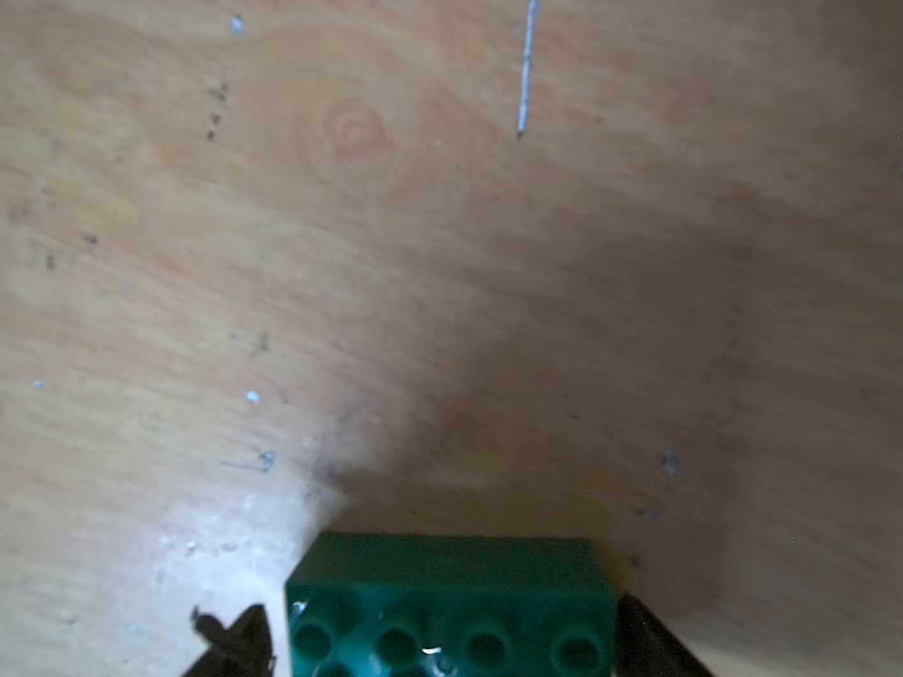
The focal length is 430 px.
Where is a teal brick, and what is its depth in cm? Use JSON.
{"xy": [452, 637], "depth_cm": 8.0}
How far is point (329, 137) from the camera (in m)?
0.086
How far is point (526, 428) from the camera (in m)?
0.090
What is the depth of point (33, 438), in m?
0.103
